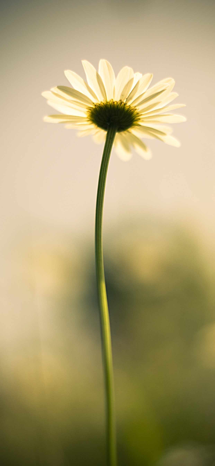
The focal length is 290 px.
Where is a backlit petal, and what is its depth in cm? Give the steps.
Location: (94, 80)
Endpoints: (84, 60), (104, 99)
Size in pixels = √((104 − 84)² + (99 − 60)²) = 44 px
True size ≈ 1.4 cm
Depth = focal length × true size ÷ size in pixels = 290 × 1.4 ÷ 44 = 9.2 cm
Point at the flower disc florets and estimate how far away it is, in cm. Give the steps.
Location: (113, 115)
Endpoints: (88, 112), (138, 117)
Size in pixels = √((138 − 88)² + (117 − 112)²) = 50 px
True size ≈ 1.6 cm
Depth = focal length × true size ÷ size in pixels = 290 × 1.6 ÷ 50 = 9.3 cm
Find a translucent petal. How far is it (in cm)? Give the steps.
Location: (63, 100)
Endpoints: (42, 93), (87, 107)
Size in pixels = √((87 − 42)² + (107 − 93)²) = 47 px
True size ≈ 1.5 cm
Depth = focal length × true size ÷ size in pixels = 290 × 1.5 ÷ 47 = 9.3 cm
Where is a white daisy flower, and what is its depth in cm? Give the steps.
Location: (116, 107)
Endpoints: (43, 93), (183, 121)
Size in pixels = √((183 − 43)² + (121 − 93)²) = 143 px
True size ≈ 4.4 cm
Depth = focal length × true size ÷ size in pixels = 290 × 4.4 ÷ 143 = 8.9 cm
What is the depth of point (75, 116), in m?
0.09
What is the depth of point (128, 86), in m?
0.09
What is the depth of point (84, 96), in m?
0.09
